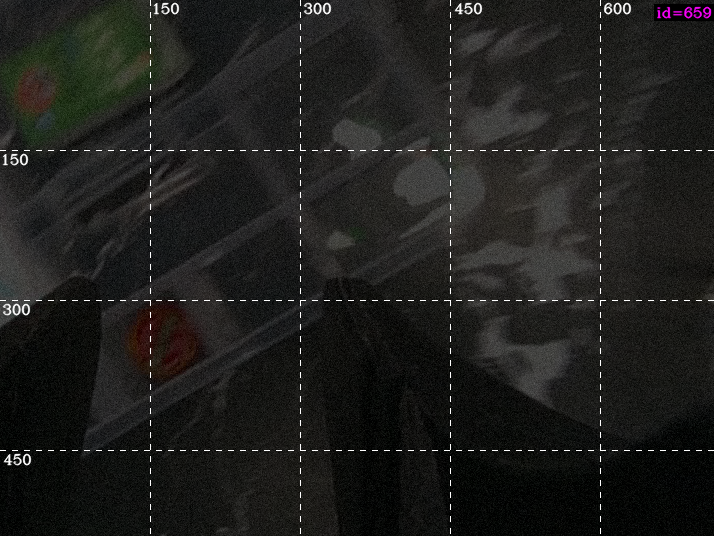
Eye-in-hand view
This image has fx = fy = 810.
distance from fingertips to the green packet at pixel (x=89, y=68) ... 15.3 centimetres
